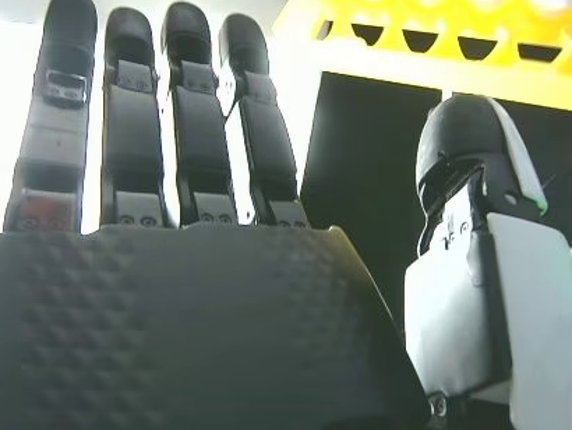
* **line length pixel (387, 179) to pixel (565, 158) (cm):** 27.6
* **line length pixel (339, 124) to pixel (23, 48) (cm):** 45.2
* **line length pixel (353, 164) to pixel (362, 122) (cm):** 6.8
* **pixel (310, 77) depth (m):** 0.627
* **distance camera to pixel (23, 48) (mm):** 364
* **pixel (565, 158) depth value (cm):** 67.1
